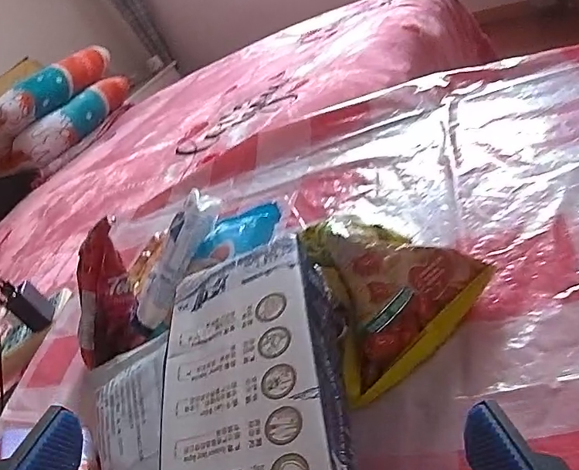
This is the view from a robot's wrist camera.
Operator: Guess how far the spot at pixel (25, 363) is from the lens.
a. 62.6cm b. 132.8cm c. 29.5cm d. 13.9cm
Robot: a
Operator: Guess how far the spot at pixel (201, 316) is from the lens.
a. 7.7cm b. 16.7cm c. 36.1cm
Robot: b
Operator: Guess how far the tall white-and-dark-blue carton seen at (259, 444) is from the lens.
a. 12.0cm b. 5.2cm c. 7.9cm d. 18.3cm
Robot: a
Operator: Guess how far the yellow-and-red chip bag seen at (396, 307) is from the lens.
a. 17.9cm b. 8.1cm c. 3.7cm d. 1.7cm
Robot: a
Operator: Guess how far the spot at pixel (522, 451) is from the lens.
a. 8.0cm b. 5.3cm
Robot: a
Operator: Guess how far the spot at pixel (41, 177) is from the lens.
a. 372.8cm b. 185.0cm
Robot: b
